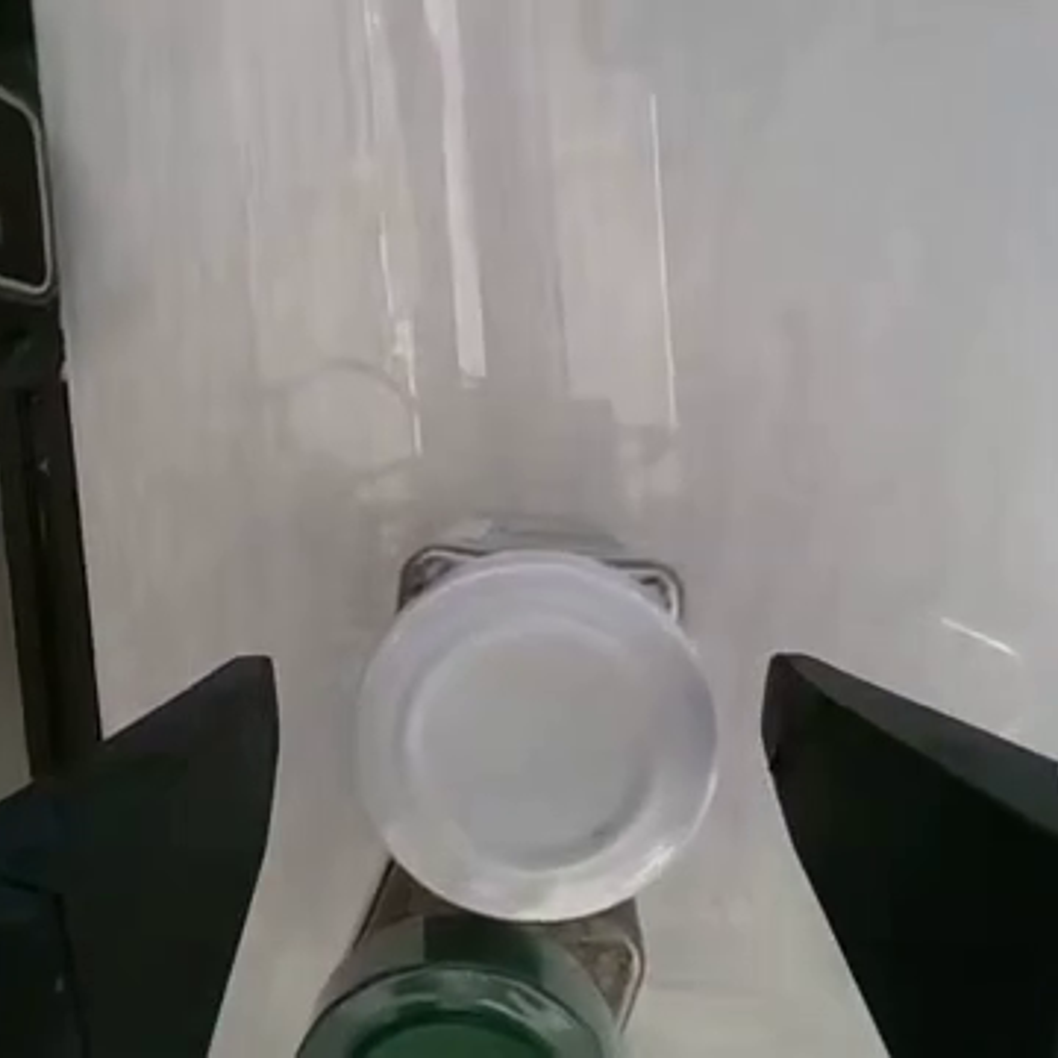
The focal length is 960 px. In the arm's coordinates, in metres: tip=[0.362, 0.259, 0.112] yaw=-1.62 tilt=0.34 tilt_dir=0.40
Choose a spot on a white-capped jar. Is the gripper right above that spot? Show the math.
White-capped jar: at (533, 730)
Going straight down, the gripper lands at: (535, 675)
Gap right in the picture ≈ 0.000 m
Gap up in the picture ≈ -0.007 m
Picture right, in the arm's axes = (cos(yaw), sin(yaw)) = (cos(-1.62), sin(-1.62)) = (-0.049, -0.999)
Picture up, in the arm's axes = (-sin(yaw), cos(yaw)) = (0.999, -0.049)
Move = gap right × picture right + gap up × picture up = 0.000 × (-0.049, -0.999) + (-0.007) × (0.999, -0.049) = (-0.007, 0.000) m
Target = tip + move = (0.362, 0.259) + (-0.007, 0.000) = (0.355, 0.259) m
Distance to move = √((-0.007)² + 0.000²) = 0.007 m
Lined up (within 0.02 m)? 0.007 < 0.02, so yes
